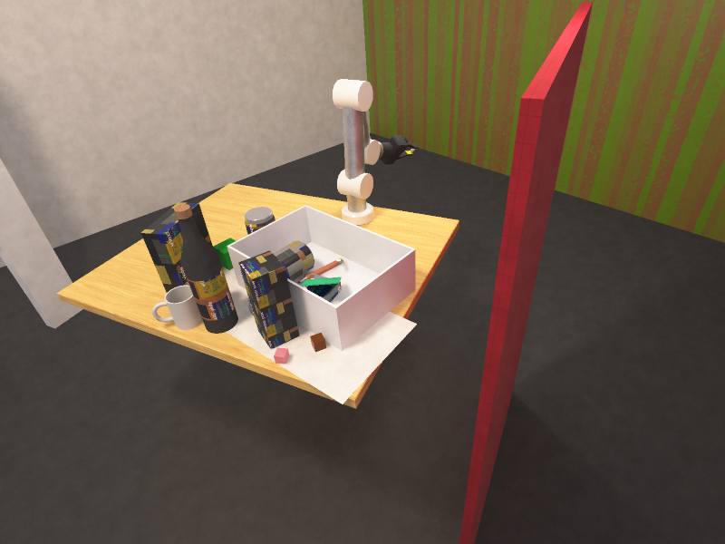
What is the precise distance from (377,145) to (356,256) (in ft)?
1.335

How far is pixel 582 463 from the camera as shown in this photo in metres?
1.422

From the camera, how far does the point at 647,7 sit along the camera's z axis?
7.087ft

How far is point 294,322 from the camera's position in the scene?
0.943 metres

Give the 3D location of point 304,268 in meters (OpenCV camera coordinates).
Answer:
(-0.149, -0.008, 1.111)

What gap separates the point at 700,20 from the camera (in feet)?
6.662

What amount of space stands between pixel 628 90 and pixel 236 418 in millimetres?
2567

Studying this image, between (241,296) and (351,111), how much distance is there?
0.570 meters

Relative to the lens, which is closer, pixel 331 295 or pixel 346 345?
pixel 346 345

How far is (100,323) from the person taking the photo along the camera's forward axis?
2.165 meters

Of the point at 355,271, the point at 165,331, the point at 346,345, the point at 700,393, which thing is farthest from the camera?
the point at 700,393

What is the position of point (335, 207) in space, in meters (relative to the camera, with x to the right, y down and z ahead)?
(-0.089, -0.216, 1.458)

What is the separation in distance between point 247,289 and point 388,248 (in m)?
0.350

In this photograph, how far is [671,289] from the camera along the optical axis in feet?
6.795

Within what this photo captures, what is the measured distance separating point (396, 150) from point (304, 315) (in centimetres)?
73.9

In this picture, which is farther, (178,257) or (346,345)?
(178,257)

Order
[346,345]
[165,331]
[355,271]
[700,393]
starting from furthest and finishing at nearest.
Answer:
[700,393]
[355,271]
[165,331]
[346,345]

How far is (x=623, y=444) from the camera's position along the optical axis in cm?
146.5

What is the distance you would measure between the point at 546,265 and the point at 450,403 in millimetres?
1053

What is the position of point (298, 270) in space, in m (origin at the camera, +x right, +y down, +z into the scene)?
(-0.160, -0.003, 1.098)

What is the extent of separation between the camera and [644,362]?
5.697 ft

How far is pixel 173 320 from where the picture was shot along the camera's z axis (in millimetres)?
1021
